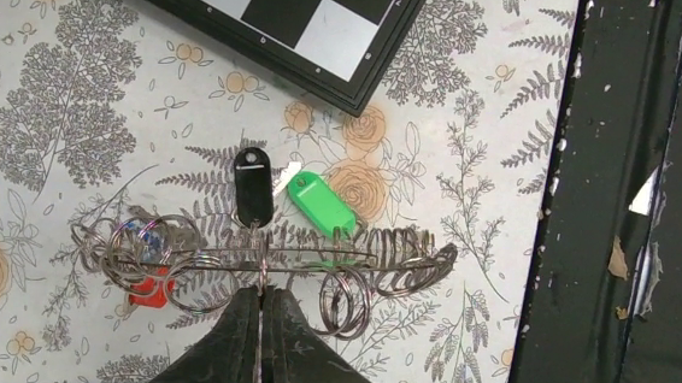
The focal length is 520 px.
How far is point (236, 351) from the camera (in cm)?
9.4
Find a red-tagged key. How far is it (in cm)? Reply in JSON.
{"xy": [154, 295], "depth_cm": 31.8}
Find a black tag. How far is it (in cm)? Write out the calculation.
Location: (253, 175)
Edge pixels: (251, 147), (256, 226)
Size in the image = sqrt((256 - 251)^2 + (226 - 147)^2) = 79 px
Actual size ≈ 4.8 cm
Distance from the camera = focal length * actual size / size in the image = 520 * 4.8 / 79 = 31.6 cm
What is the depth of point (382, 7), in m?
0.293
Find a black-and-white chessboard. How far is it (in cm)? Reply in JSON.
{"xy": [310, 4], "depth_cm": 29.4}
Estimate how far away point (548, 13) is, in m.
0.311
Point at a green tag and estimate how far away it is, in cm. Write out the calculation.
Location: (324, 208)
Edge pixels: (294, 176), (349, 235)
Size in the image = sqrt((349 - 294)^2 + (235 - 176)^2) = 81 px
Actual size ≈ 4.8 cm
Distance from the camera = focal length * actual size / size in the image = 520 * 4.8 / 81 = 30.8 cm
